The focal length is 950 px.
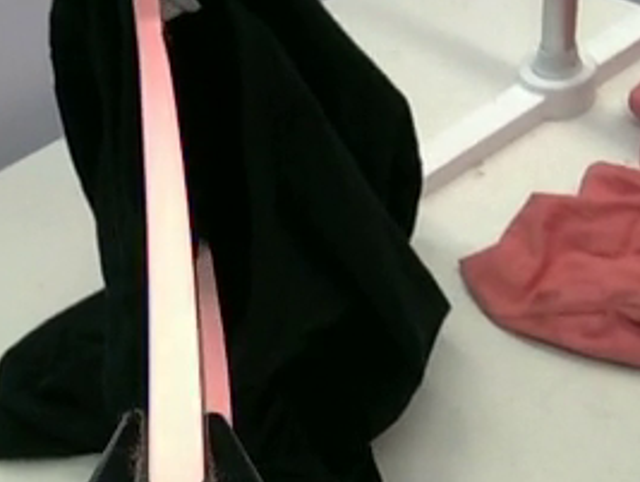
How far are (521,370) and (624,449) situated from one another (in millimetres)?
74

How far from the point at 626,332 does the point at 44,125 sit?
555mm

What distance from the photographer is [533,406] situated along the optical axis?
0.54 meters

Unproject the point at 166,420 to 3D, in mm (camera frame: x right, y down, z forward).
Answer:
(-20, 23, 118)

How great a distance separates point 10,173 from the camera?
0.80 metres

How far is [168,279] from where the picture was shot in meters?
0.14

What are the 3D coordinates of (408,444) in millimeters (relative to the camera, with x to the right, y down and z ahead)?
(49, 115, 535)

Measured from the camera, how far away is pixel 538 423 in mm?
535

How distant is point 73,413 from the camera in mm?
555

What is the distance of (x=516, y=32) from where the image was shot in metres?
0.84

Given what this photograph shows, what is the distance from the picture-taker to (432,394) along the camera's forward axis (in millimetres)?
560

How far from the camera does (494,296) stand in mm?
602
